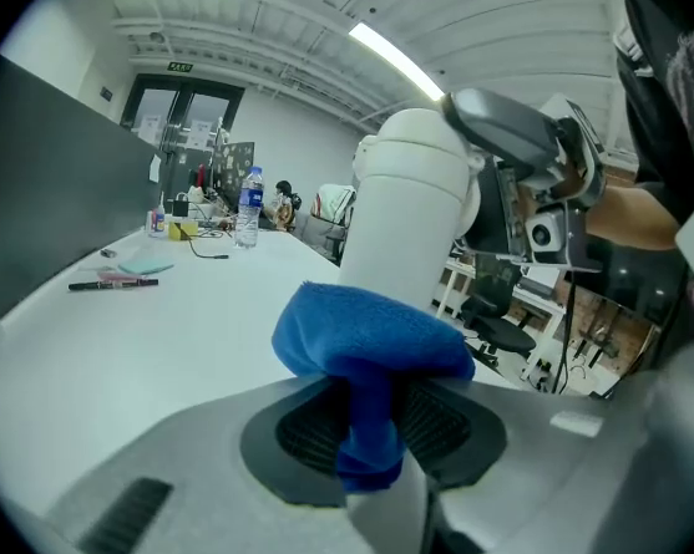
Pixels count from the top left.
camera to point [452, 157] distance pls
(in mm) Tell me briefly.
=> Measured from the camera, point [452, 157] is 75 millimeters away.
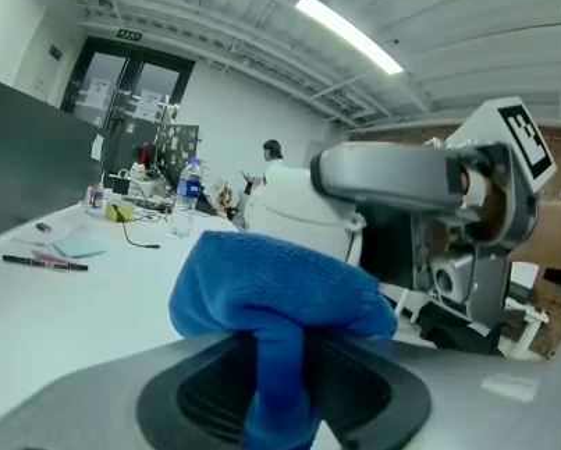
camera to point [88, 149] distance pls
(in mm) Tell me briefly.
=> Measured from the camera, point [88, 149] is 473 millimeters away.
